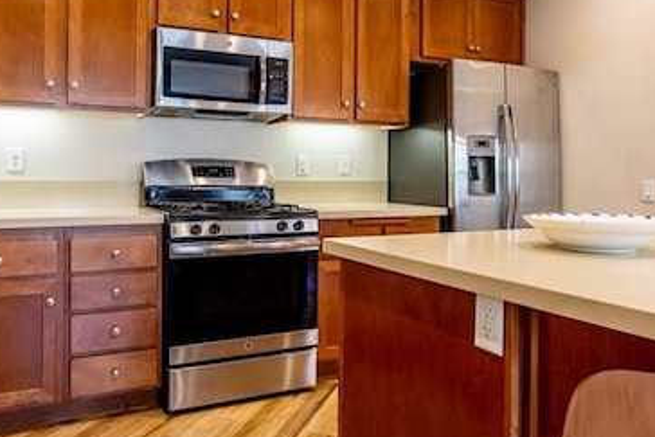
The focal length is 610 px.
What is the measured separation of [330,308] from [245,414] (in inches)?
26.7

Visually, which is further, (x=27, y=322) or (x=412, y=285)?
(x=27, y=322)

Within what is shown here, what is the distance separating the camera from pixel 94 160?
3.07 m

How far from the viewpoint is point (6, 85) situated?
2.61m

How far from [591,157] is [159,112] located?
248 centimetres

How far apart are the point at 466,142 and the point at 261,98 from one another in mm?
1175

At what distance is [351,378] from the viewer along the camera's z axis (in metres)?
1.62

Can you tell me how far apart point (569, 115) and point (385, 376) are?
282 cm

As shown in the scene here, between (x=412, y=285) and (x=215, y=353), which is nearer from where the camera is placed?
(x=412, y=285)

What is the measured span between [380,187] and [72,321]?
6.69 feet

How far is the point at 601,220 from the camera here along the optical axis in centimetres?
134

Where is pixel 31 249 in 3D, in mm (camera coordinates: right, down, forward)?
(-1185, 120, 2424)

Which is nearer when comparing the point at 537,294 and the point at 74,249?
the point at 537,294

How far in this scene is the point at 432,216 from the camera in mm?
3343

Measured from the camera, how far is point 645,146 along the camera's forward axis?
3.31 m

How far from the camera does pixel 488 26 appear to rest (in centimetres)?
383

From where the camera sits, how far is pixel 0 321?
2399mm

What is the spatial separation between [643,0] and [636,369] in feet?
9.24

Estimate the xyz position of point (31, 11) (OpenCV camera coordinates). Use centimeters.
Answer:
(-131, -92, 263)

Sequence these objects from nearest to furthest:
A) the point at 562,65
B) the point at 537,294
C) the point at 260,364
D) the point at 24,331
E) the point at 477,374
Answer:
the point at 537,294 < the point at 477,374 < the point at 24,331 < the point at 260,364 < the point at 562,65

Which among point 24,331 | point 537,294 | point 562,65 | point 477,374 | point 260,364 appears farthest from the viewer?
point 562,65

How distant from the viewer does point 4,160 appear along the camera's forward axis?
2880 millimetres

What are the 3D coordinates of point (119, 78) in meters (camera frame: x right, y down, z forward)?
(-0.98, -0.66, 2.81)
